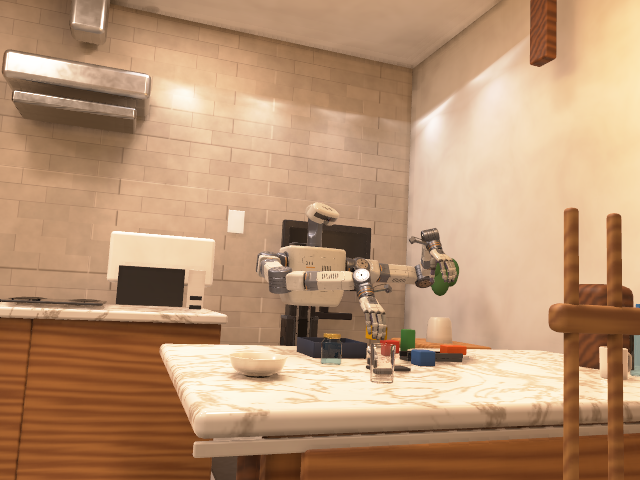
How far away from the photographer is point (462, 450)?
107.6cm

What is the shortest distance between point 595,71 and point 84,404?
3.03m

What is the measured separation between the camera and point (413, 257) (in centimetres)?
425.9

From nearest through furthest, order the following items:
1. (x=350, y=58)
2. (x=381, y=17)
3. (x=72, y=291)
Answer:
(x=72, y=291) < (x=381, y=17) < (x=350, y=58)

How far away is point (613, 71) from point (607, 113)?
0.20m

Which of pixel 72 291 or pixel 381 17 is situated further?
pixel 381 17

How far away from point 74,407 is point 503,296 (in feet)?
7.96

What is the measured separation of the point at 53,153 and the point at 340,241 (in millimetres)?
2045

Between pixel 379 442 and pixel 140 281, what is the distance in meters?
2.08

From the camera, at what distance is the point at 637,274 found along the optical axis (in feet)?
7.75

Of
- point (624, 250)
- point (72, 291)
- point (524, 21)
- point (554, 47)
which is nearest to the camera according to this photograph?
point (624, 250)

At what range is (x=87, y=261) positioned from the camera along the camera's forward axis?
3.55 meters

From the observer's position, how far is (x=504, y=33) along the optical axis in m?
3.40

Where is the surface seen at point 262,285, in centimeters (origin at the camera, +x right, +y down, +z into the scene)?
(-42.8, 33.9, 393.9)

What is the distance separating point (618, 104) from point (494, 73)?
3.503 ft

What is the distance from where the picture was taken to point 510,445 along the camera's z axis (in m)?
1.12

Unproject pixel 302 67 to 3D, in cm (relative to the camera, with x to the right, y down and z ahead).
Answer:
(-13.9, -136.8, 419.4)

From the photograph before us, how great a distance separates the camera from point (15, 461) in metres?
2.45

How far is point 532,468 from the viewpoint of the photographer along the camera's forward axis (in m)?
1.13

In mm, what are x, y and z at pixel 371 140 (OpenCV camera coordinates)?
(423, -818, 4347)

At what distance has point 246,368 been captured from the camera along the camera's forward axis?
4.258ft

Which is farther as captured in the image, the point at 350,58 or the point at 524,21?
the point at 350,58

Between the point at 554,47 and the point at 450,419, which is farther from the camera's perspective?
the point at 554,47
